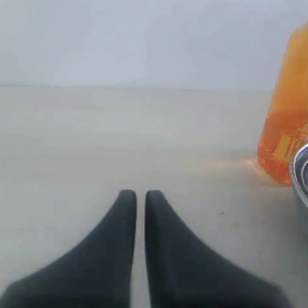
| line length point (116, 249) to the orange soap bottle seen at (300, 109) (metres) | 0.366 |
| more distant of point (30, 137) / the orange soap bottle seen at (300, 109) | point (30, 137) |
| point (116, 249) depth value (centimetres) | 7.6 |
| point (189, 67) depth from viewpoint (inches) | 26.4 |
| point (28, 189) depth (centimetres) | 39.8 |
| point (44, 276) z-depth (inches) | 2.5 |
